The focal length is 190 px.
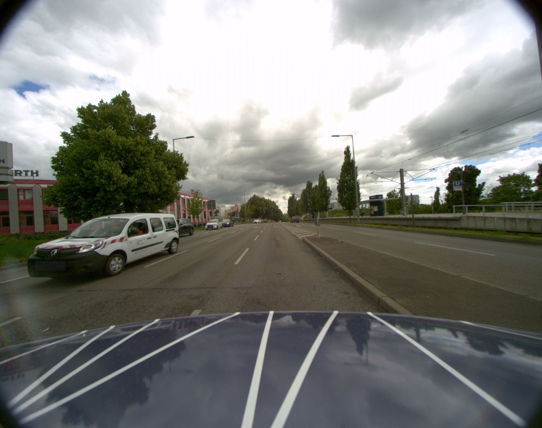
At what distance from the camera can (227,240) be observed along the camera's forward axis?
13.5 meters

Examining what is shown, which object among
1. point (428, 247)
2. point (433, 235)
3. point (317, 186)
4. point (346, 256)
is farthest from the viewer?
point (317, 186)

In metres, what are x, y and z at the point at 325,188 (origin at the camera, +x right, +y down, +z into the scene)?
(10.17, -5.31, 36.12)

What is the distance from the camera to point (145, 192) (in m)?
14.1

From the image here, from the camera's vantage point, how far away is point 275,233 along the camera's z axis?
17.3 m

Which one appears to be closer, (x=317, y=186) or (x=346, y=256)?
(x=346, y=256)

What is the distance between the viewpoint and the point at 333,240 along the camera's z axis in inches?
432

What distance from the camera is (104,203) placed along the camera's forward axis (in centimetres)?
1315

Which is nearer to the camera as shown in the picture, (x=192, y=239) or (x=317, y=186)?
(x=192, y=239)

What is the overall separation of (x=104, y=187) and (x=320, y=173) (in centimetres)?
3292

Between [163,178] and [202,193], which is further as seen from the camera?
[202,193]

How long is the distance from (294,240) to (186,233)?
34.4 ft

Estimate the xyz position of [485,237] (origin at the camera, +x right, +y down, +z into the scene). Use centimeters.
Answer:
(1061, 107, 947)

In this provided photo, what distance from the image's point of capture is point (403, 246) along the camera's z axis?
29.7 ft

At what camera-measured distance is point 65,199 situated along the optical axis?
1264cm

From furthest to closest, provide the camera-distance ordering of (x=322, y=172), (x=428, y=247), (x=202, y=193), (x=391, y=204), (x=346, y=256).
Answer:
(x=202, y=193) > (x=391, y=204) > (x=322, y=172) > (x=428, y=247) > (x=346, y=256)

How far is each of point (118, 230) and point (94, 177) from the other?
8.47m

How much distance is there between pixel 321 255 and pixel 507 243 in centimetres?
857

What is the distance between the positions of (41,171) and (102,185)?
2625 cm

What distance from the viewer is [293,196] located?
75716mm

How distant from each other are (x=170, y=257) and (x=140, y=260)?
188cm

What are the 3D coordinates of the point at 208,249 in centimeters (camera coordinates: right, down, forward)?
(-332, 176, 997)

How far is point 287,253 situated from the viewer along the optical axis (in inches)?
326
